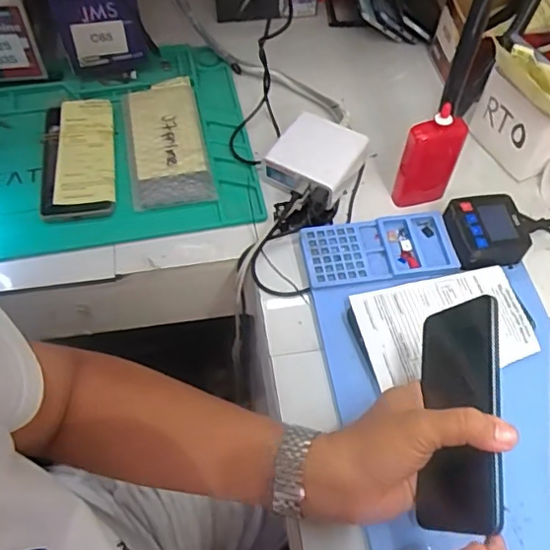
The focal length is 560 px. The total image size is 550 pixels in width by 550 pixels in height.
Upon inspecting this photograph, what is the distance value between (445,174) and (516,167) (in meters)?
0.097

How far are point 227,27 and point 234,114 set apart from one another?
187 millimetres

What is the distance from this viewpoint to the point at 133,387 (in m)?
0.432

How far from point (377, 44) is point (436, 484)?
1.992 ft

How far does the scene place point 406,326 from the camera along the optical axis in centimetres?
51.2

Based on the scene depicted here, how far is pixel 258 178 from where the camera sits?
2.059 ft

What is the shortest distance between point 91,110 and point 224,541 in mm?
509

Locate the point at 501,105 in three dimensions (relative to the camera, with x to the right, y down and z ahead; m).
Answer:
(0.248, -0.185, 0.614)

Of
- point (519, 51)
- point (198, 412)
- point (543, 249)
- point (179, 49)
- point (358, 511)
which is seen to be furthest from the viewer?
point (179, 49)

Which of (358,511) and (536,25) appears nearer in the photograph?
(358,511)

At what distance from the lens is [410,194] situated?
613 mm

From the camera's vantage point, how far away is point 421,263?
1.805 feet

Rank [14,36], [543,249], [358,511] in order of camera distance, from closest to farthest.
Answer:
[358,511], [543,249], [14,36]

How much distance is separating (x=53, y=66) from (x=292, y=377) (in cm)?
49.3

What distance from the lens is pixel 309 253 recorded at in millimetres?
562

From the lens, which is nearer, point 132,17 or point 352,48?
point 132,17

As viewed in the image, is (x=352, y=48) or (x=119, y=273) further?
(x=352, y=48)

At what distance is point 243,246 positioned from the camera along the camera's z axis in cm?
57.6

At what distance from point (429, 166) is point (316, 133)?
0.413 ft

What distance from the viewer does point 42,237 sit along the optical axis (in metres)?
0.579

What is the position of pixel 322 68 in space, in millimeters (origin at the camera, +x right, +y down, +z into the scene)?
(67, -289, 788)

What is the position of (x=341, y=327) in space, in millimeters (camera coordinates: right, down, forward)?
(61, 49, 512)

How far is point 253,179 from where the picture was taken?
0.623 metres
